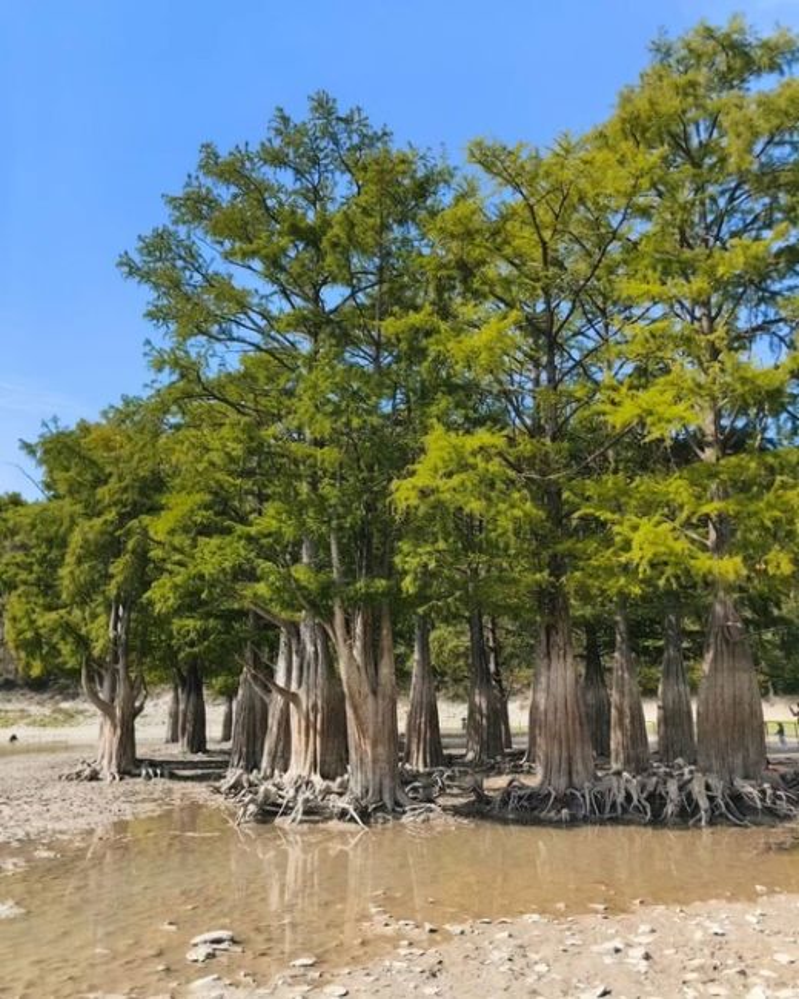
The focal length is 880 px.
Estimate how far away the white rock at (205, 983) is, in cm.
769.9
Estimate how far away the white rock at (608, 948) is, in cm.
835.2
